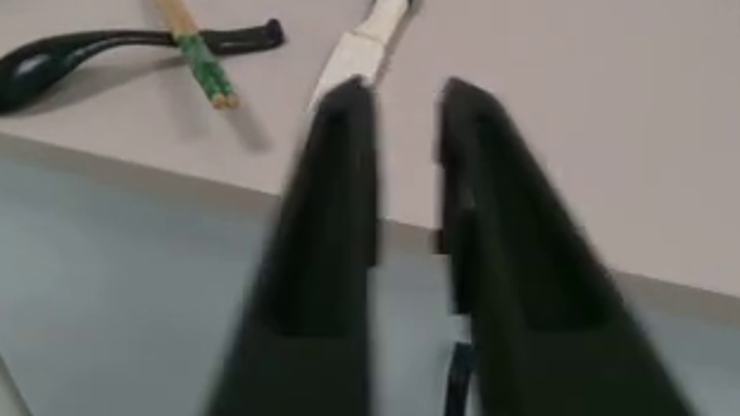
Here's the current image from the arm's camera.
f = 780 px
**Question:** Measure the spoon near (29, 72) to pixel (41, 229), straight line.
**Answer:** Approx. 11.3 cm.

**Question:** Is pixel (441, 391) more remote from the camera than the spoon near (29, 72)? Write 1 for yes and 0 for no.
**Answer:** 1

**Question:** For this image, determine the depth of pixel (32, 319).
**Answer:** Approx. 55.4 cm.

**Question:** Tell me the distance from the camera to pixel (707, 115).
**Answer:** Approx. 40.2 cm.

